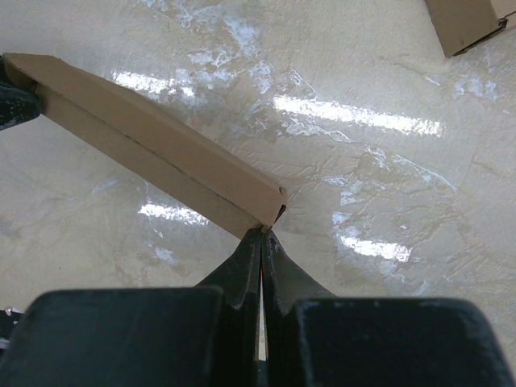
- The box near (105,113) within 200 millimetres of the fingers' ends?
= Yes
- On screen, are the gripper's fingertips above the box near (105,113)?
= No
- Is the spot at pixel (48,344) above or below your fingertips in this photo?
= Below
